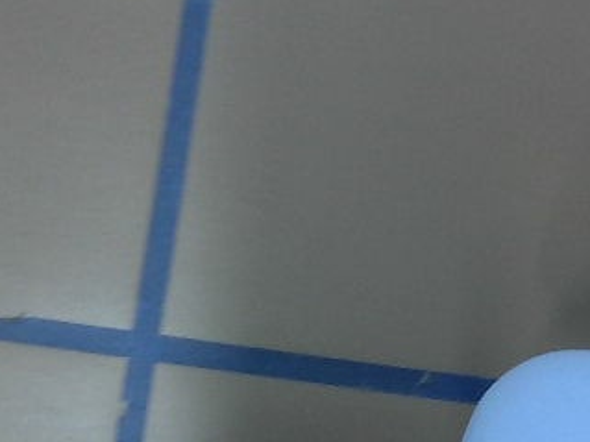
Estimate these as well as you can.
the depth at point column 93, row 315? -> About 31.2 cm from the camera.
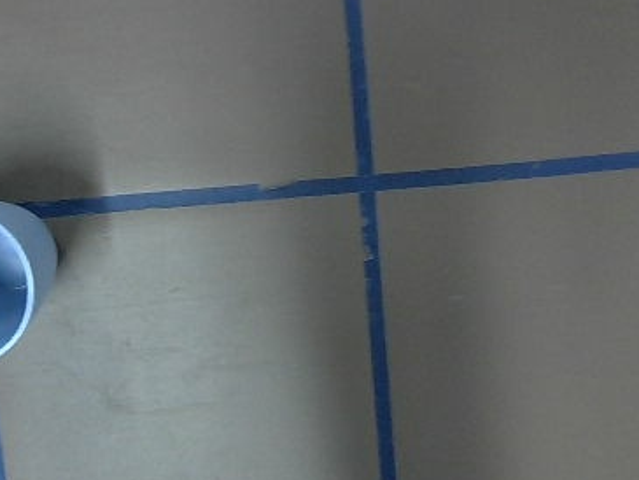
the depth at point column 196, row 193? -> About 47.6 cm from the camera.
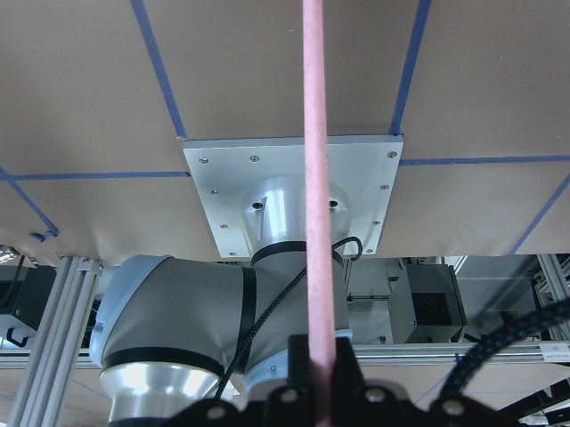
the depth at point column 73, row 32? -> About 36.4 cm from the camera.
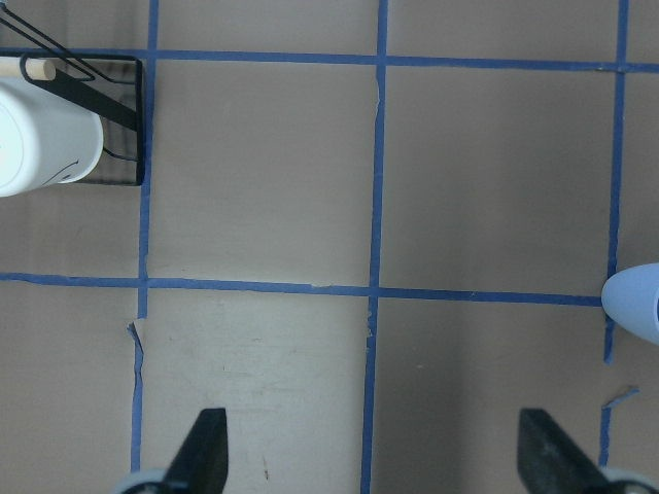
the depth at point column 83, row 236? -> About 49.9 cm from the camera.
